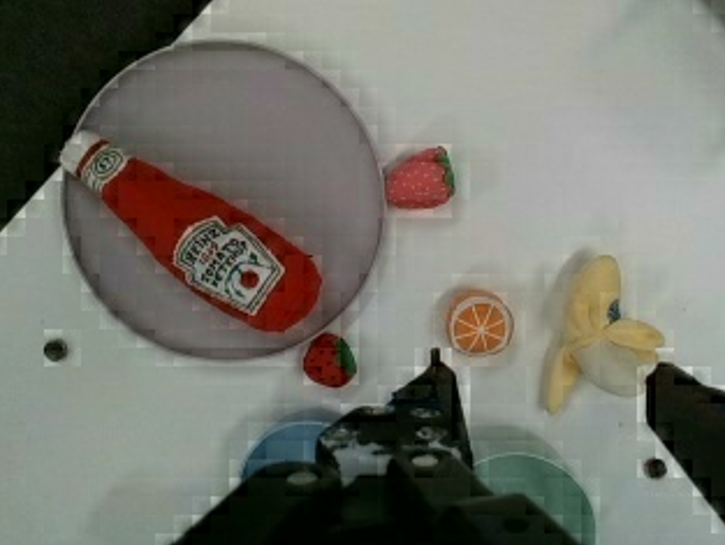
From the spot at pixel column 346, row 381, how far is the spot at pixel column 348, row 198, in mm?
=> Approximately 143 mm.
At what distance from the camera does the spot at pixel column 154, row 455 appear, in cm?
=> Approximately 58.0 cm.
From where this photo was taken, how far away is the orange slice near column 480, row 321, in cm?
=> Approximately 54.5 cm.
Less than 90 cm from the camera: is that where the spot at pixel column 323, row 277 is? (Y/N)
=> Y.
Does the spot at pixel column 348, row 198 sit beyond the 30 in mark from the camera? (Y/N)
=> N.
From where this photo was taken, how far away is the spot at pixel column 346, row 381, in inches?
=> Approximately 22.0 in.
